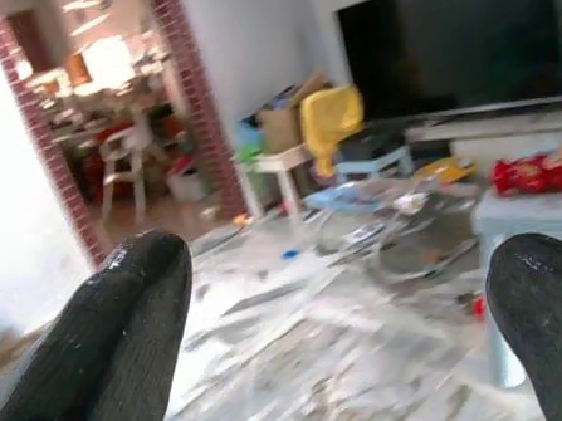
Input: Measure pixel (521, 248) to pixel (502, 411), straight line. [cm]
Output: approx 118.8 centimeters
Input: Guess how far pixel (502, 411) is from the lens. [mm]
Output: Estimated at 1100 millimeters.
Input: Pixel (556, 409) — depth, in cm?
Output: Estimated at 7.8 centimeters.
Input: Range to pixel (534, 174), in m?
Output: Somewhere near 1.022 meters.
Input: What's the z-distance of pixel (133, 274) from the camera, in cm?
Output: Maybe 7.9 centimeters.
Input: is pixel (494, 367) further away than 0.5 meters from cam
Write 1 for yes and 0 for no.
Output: 1
